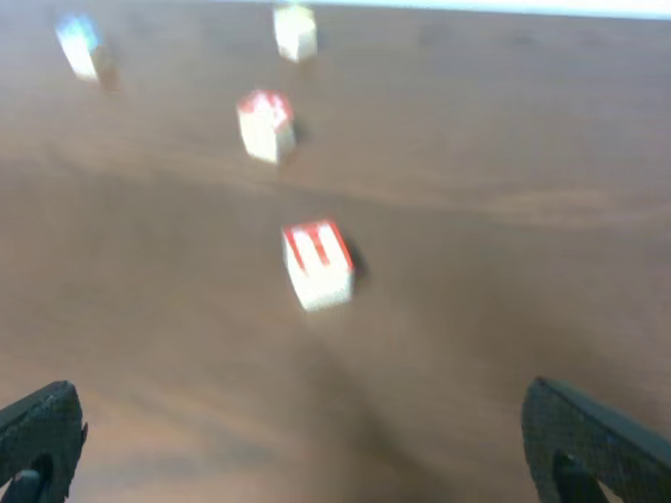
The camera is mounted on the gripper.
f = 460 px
Query: Checking: how far is the surface at (348, 246) from my camera right now (cm)? Round it. Format: JSON
Result: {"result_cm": 29}
Query: Determine whether the surface at (188, 361) or the surface at (34, 259) is closer to the camera. Format: JSON
Result: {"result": "surface at (188, 361)"}
Query: what depth is the surface at (215, 404) at
(Unit: cm) Round it. Format: JSON
Result: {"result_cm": 22}
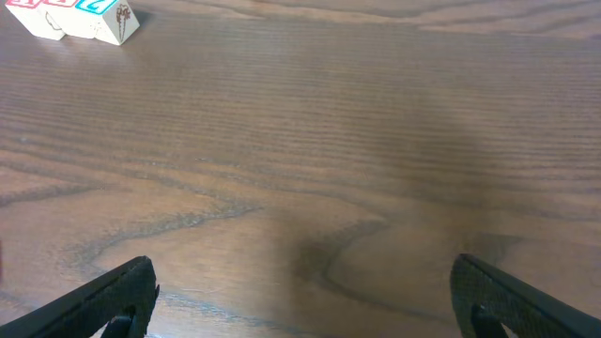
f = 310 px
Query: Checking: how far is the surface at (144, 115) from my camera right now (cm)? Round it. Format: JSON
Result: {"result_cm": 23}
Query: Determine whether the surface at (263, 304) or the surface at (481, 324) is closer to the camera. Format: JSON
Result: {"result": "surface at (481, 324)"}
Query: what depth is the surface at (80, 69) at
(Unit: cm) Round it. Format: JSON
Result: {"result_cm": 25}
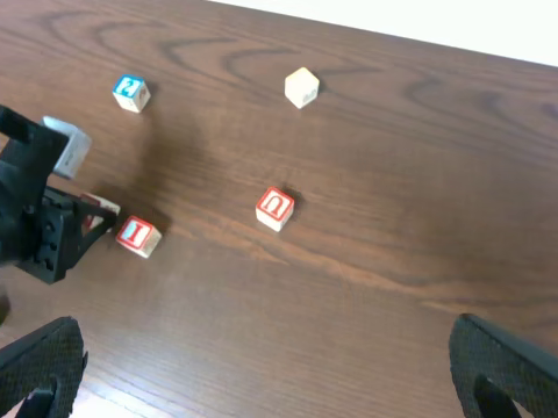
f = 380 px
Query: Checking: how far is the surface at (86, 300) from my camera right now (cm)? Round it. Format: JSON
Result: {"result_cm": 39}
Query: Determine whether the surface at (533, 265) or the surface at (180, 52) is closer to the camera. Format: JSON
Result: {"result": "surface at (533, 265)"}
Query: what depth is the surface at (456, 358) at
(Unit: cm) Round it. Format: JSON
Result: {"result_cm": 9}
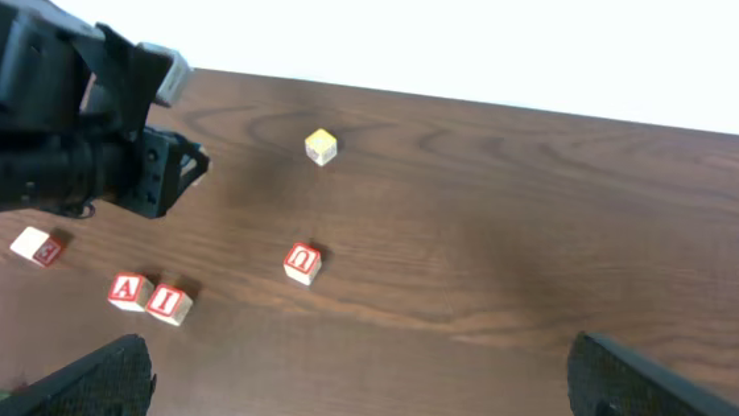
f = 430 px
Query: Checking: how far is the surface at (185, 344) from my camera right now (cm)? Round it. Format: JSON
Result: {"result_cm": 44}
Query: Determine whether the surface at (182, 328) or the surface at (582, 118) is closer to the camera. Format: JSON
Result: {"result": "surface at (182, 328)"}
Query: what depth is the surface at (537, 23) at
(Unit: cm) Round it. Format: JSON
Result: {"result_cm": 53}
